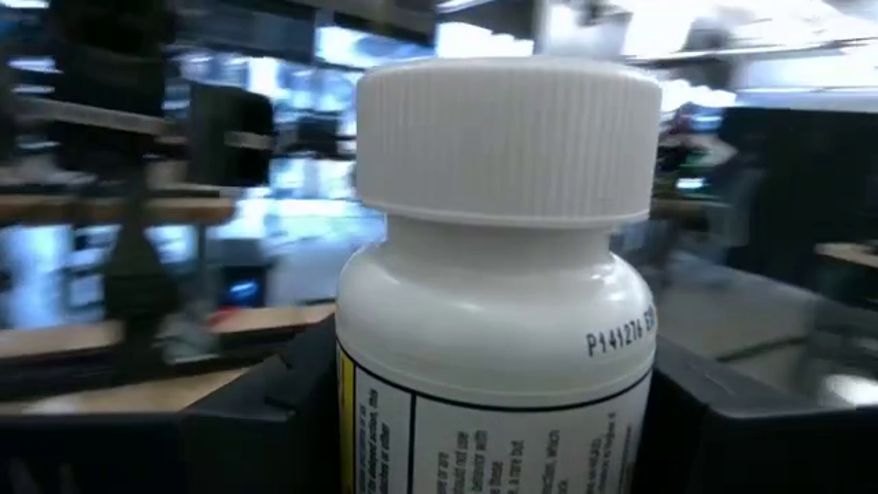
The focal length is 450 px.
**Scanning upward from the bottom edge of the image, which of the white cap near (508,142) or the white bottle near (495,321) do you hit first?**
the white bottle

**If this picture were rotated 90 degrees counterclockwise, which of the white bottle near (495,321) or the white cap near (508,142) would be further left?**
the white cap

